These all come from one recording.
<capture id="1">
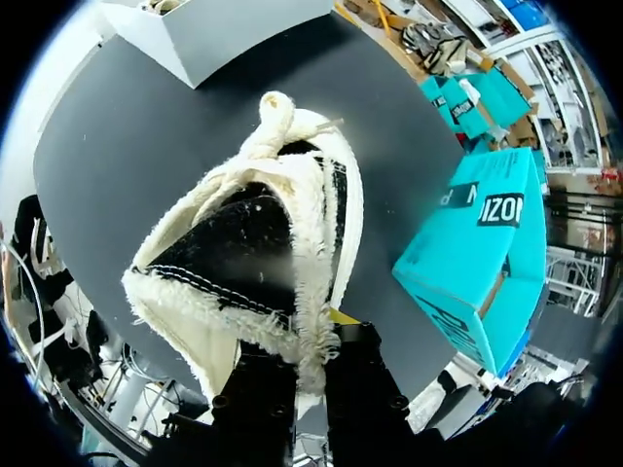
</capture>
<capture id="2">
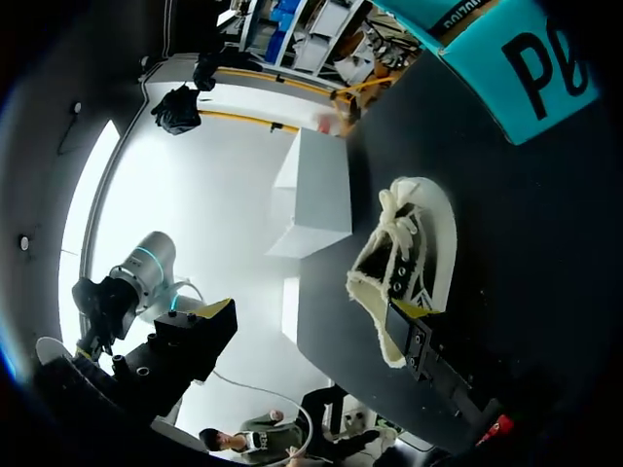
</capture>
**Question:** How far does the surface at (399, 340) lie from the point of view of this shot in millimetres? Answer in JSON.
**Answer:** {"value_mm": 88}

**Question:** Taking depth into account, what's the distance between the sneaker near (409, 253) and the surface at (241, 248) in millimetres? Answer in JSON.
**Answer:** {"value_mm": 1511}

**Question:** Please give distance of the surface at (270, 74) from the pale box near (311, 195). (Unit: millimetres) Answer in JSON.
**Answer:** {"value_mm": 2070}

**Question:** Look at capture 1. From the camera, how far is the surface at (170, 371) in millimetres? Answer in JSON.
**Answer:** {"value_mm": 217}

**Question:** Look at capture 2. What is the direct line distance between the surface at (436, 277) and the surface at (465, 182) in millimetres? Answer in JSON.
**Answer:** {"value_mm": 128}

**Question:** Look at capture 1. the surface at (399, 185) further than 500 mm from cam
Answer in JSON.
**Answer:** {"value": false}

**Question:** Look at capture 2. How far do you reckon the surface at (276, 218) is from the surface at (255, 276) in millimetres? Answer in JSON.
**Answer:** {"value_mm": 931}

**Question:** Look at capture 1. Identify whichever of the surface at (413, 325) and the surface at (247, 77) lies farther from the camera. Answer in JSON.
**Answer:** {"value": "surface at (413, 325)"}

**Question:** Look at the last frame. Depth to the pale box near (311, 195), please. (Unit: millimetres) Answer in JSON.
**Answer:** {"value_mm": 457}

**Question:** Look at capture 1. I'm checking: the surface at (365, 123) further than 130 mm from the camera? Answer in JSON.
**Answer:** {"value": true}

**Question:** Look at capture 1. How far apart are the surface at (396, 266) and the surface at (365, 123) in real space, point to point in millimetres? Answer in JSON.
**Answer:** {"value_mm": 210}

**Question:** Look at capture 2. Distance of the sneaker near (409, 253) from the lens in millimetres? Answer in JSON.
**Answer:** {"value_mm": 212}

